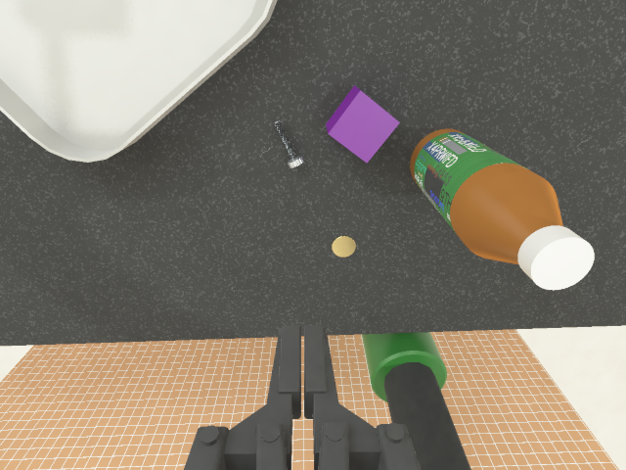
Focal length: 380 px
Between the surface at column 528, row 431 and the coin located at column 343, row 246, which is nearer the lens? Answer in a sentence.
Comparing the coin located at column 343, row 246 with the surface at column 528, row 431, the nearer to the camera is the coin located at column 343, row 246.
distance from camera to the bolt located at column 288, row 145, in millimetres? No need to be exact. Answer in a sentence.
Along the camera's viewing axis, the bolt located at column 288, row 145 is 329 millimeters out.
Estimate the distance from the camera to the bottle located at column 500, row 209. In millimetres, please. No need to be exact. Answer in a sentence.
From where the picture was taken, the bottle located at column 500, row 209 is about 212 millimeters away.
